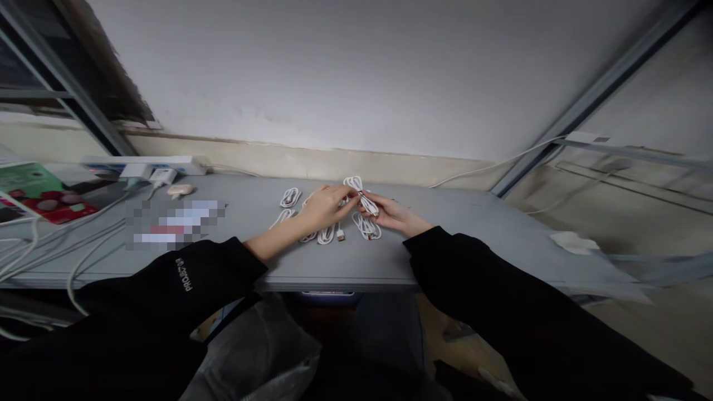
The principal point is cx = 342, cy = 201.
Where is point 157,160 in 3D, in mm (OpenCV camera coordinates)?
(-472, -139, 448)

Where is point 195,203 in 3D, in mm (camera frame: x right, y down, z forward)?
(-296, 6, 353)

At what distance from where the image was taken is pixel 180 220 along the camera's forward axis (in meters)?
0.329

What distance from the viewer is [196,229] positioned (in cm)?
34.9

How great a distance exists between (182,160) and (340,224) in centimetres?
47.4

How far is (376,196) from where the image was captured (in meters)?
0.313

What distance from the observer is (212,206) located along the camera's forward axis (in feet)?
1.231

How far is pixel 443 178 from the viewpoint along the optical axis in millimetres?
572

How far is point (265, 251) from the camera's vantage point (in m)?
0.238

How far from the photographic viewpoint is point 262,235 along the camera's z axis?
9.94 inches

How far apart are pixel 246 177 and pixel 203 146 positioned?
0.495 feet

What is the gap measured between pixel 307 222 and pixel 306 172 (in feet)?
1.113

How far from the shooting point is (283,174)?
55.8cm

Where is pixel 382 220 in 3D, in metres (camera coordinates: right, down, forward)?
(0.075, 0.049, 0.330)

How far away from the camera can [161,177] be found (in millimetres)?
445
